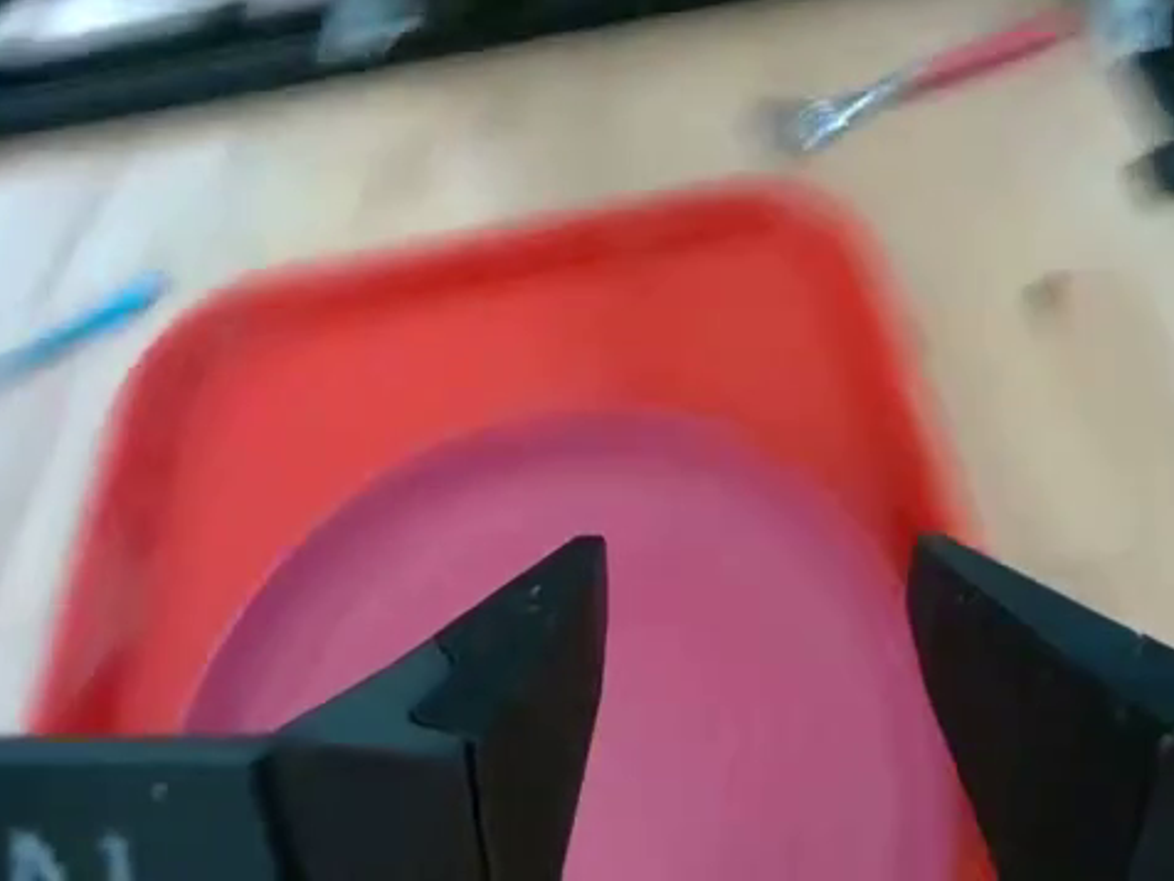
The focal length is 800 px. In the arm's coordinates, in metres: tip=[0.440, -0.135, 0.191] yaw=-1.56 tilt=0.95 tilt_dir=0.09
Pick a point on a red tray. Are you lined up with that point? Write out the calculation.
Red tray: pixel (689, 302)
Going straight down, the gripper lands at: (784, 814)
Offset right in the image: about -0.030 m
Offset up in the image: about 0.223 m
Image right, in the arm's axes = (cos(yaw), sin(yaw)) = (cos(-1.56), sin(-1.56)) = (0.011, -1.000)
Image up, in the arm's axes = (-sin(yaw), cos(yaw)) = (1.000, 0.011)
Move = offset right * image right + offset up * image up = -0.030 * (0.011, -1.000) + 0.223 * (1.000, 0.011) = (0.223, 0.032) m
Goal = tip + move = (0.440, -0.135) + (0.223, 0.032) = (0.663, -0.103) m
Distance to move = sqrt(0.223^2 + 0.032^2) = 0.225 m
Lined up (within 0.02 m)? 0.225 >= 0.02, so no
